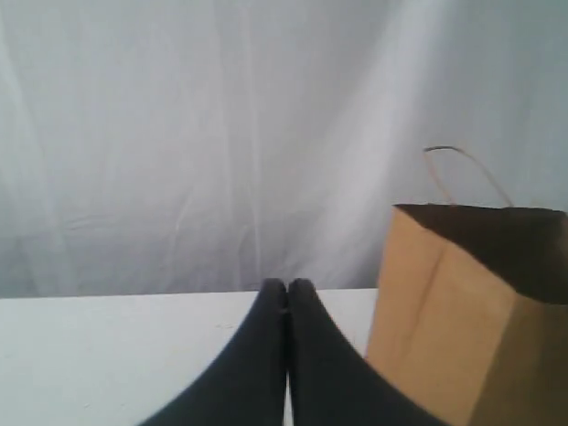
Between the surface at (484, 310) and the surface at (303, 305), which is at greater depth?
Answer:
the surface at (484, 310)
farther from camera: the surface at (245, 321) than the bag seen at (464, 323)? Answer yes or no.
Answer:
no
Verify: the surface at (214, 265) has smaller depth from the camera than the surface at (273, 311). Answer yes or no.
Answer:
no
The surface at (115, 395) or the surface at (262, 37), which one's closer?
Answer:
the surface at (115, 395)
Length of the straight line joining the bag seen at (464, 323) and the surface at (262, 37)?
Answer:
484 mm
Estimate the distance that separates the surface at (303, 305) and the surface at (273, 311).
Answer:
7 mm
